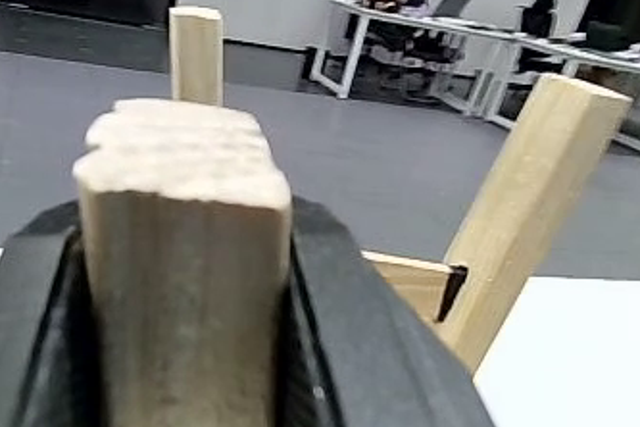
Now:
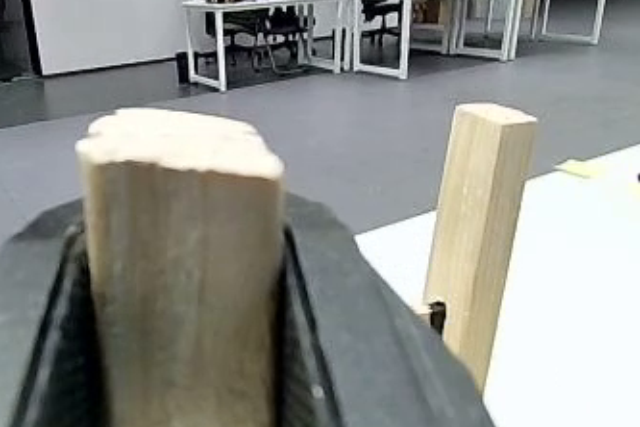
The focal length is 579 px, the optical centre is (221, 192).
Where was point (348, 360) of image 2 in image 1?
on the gripper
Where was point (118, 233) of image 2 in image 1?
moved
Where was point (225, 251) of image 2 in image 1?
moved
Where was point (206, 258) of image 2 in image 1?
moved
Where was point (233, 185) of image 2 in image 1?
moved
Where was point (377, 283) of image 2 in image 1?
on the gripper
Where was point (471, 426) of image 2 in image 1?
on the gripper
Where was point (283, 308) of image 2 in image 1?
on the gripper
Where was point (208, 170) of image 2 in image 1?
moved
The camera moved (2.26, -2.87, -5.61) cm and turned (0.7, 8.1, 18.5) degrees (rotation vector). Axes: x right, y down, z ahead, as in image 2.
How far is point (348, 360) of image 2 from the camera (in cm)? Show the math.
Match in image 1: it moves with the camera, so can't triangulate
Estimated depth: about 5.7 cm
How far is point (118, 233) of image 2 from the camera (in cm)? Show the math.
Match in image 1: it moved, so can't triangulate
Estimated depth: about 6.8 cm
